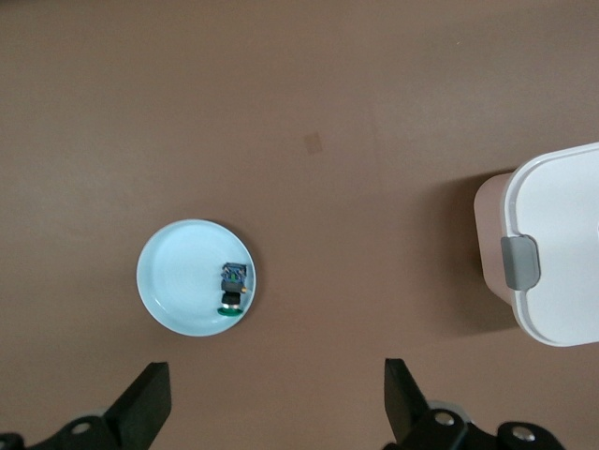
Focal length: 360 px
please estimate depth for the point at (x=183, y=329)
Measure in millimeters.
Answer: Estimated at 575mm.
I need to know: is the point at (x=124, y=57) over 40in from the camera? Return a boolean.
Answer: false
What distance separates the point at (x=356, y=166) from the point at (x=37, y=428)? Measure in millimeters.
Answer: approx 685mm
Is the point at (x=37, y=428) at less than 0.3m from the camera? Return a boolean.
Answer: false
